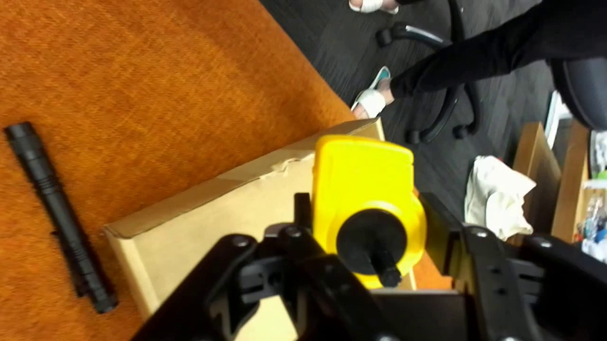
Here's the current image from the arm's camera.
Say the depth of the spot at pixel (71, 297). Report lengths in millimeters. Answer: approximately 233 mm
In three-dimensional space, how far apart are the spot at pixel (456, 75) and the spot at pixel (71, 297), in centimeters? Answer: approximately 93.8 cm
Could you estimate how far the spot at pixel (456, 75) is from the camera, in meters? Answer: approximately 0.910 m
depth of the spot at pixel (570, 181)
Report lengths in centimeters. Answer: approximately 119.0 cm
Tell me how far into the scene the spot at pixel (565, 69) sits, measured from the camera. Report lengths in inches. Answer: approximately 28.6 in
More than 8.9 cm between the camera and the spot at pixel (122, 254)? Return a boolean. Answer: true
